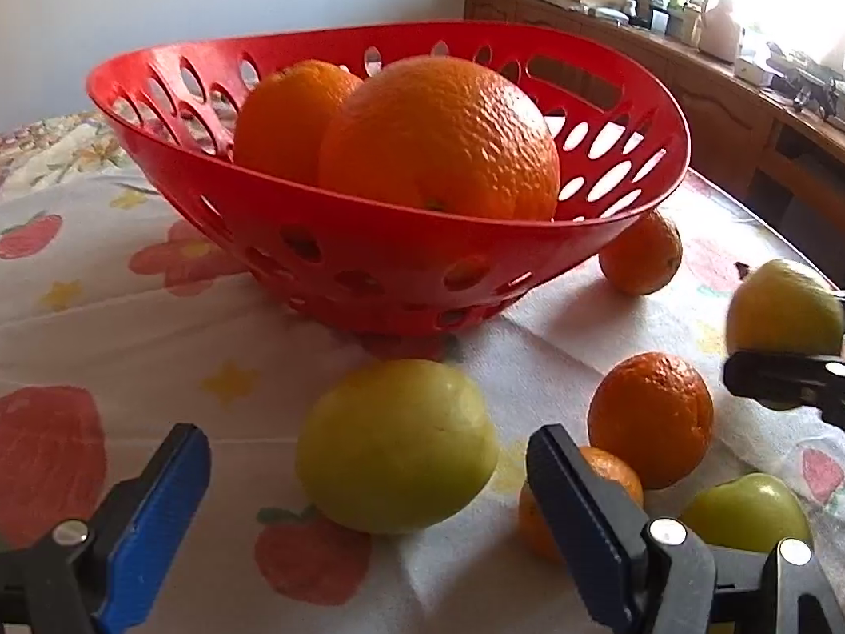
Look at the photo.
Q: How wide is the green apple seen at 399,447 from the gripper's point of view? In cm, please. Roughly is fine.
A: Roughly 5 cm.
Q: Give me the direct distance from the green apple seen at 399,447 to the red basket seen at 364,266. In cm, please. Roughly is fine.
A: Roughly 5 cm.
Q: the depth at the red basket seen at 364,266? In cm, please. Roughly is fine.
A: 12 cm or so.
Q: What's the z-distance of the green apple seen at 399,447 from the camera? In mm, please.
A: It's roughly 113 mm from the lens.
